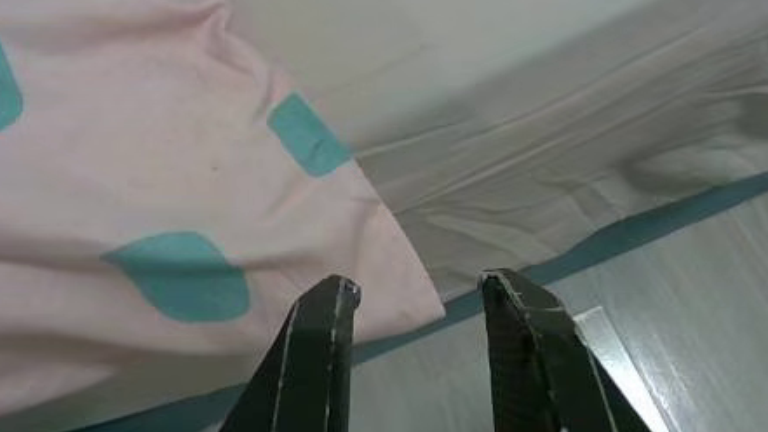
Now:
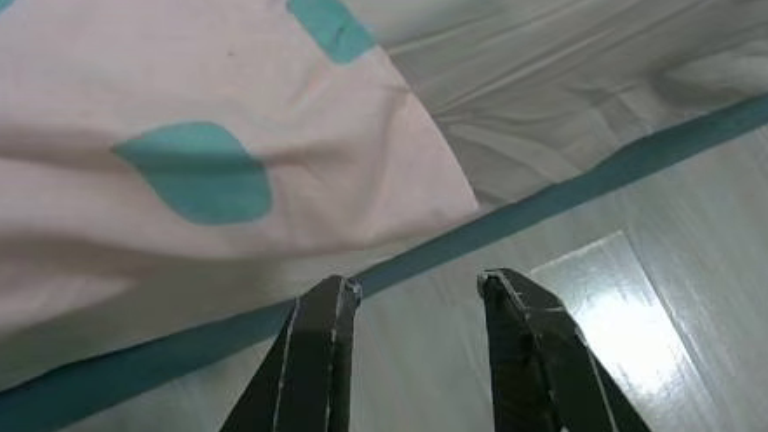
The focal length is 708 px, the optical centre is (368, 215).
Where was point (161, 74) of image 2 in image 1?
[149, 186]
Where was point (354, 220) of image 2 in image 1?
hidden
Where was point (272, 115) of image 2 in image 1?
[251, 225]
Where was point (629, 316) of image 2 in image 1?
hidden
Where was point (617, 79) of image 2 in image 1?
[587, 171]
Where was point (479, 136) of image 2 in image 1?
[455, 225]
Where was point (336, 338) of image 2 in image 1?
on the gripper
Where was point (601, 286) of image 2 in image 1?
hidden
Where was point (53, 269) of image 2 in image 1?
[40, 359]
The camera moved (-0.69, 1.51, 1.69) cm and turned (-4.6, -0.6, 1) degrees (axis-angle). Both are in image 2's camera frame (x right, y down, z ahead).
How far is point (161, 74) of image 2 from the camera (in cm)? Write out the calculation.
Same point in image 1: (149, 186)
Lens distortion: small
With the camera's turn undone = (149, 186) rotated by (4.6, 0.6, -1) degrees = (155, 133)
Parallax in y = 133 - 74 = 59 px
Pixels from centre = 133 - 215 = -82 px
Depth = (focal length · move down - pixels from centre · move ahead) / parallax = (708 · 1.51 - (-82) · 1.69) / 59 = (1069.08 - (-138.58)) / 59 = 1207.66 / 59 = 20.5 cm
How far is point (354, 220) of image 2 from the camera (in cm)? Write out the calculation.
Same point in image 1: hidden, so can't triangulate
Estimated depth ≈ 22.7 cm
